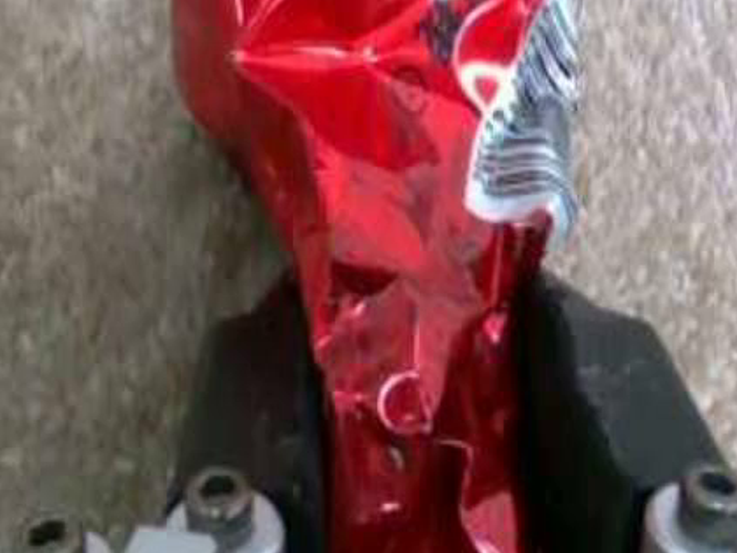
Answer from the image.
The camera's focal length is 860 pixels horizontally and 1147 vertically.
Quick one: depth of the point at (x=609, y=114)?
7.4 inches.
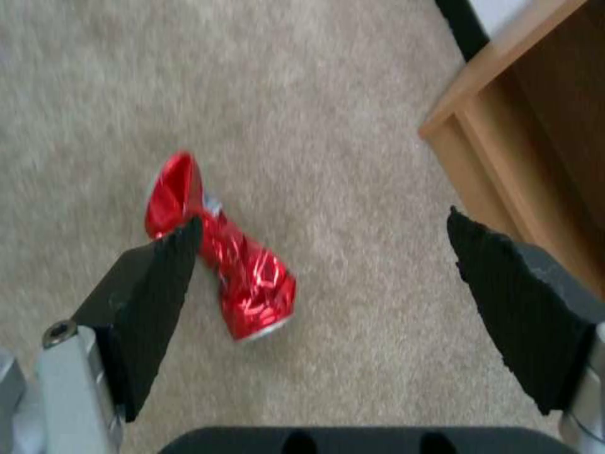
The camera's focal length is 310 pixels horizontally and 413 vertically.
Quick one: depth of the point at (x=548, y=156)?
23.0 inches.
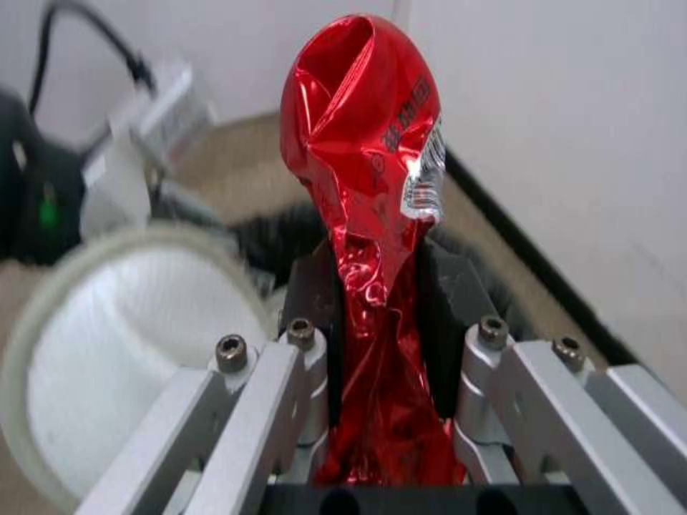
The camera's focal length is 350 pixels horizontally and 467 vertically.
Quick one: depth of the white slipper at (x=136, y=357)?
6.4 inches.
